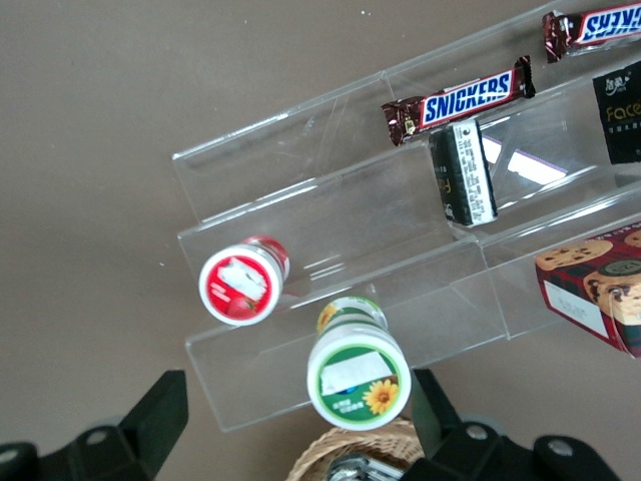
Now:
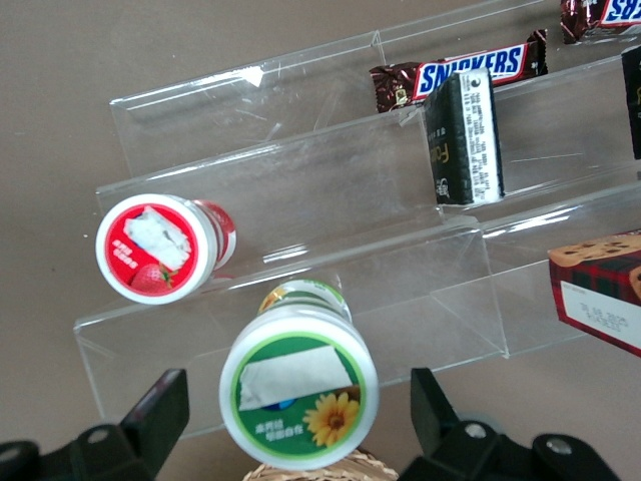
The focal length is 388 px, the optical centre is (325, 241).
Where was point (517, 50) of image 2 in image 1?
[506, 76]
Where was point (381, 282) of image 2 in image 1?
[406, 291]
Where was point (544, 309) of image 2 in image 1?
[535, 300]
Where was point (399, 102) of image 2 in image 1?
[408, 131]
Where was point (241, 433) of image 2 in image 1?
[324, 409]
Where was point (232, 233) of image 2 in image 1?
[286, 260]
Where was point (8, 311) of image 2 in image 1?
[109, 329]
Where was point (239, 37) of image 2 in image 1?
[268, 86]
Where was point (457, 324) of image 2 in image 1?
[467, 317]
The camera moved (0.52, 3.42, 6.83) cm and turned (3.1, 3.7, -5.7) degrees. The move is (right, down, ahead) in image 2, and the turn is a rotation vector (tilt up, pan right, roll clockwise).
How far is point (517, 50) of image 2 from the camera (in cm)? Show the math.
Match in image 1: (506, 76)
Lens distortion: small
Without the rotation = (506, 76) rotated by (-3.1, -3.7, 5.7) degrees = (487, 121)
Disparity in y = 121 - 50 = 71 px
Pixels from centre = 121 - 241 = -120 px
Depth = (focal length × move down - pixels from centre × move ahead) / disparity = (388 × 3.42 - (-120) × 6.83) / 71 = (1326.96 - (-819.6)) / 71 = 2146.56 / 71 = 30.2 cm
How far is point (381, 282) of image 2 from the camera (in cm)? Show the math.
Match in image 1: (406, 291)
Lens distortion: small
Without the rotation = (406, 291) rotated by (-3.1, -3.7, 5.7) degrees = (374, 318)
Disparity in y = 318 - 282 = 36 px
Pixels from centre = 318 - 241 = 77 px
Depth = (focal length × move down - pixels from centre × move ahead) / disparity = (388 × 3.42 - 77 × 6.83) / 36 = (1326.96 - 525.91) / 36 = 801.05 / 36 = 22.3 cm
